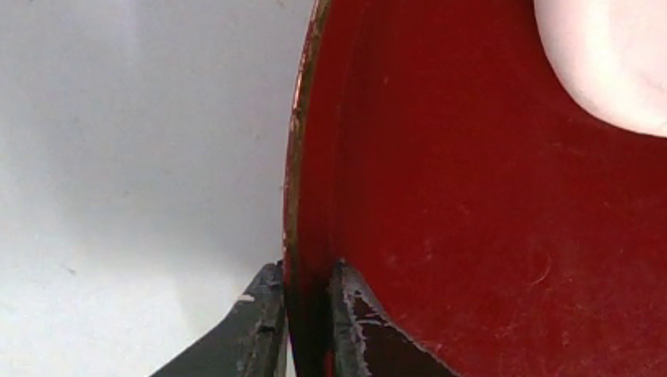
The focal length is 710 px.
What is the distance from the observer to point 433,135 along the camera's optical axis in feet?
0.48

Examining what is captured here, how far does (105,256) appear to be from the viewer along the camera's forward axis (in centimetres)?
15.0

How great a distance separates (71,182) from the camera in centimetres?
14.7

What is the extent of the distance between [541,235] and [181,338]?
8.2 centimetres

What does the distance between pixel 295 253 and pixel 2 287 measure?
0.07 metres

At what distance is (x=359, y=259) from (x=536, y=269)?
1.54 inches

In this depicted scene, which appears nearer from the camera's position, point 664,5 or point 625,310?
point 664,5

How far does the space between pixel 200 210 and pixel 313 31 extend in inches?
1.80

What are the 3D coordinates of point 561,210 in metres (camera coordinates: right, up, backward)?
(0.049, -0.005, -0.152)

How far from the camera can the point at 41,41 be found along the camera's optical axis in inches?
5.60

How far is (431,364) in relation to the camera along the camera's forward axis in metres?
0.09

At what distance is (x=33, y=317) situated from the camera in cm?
15.1

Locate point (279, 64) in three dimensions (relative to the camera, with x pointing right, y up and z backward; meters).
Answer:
(-0.011, 0.026, -0.148)

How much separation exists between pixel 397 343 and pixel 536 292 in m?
0.07

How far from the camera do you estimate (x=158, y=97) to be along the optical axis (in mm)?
146

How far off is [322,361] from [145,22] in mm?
78

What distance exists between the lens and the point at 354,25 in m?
0.14

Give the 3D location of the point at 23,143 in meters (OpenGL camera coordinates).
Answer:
(-0.065, 0.009, -0.145)

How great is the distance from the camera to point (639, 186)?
153 mm
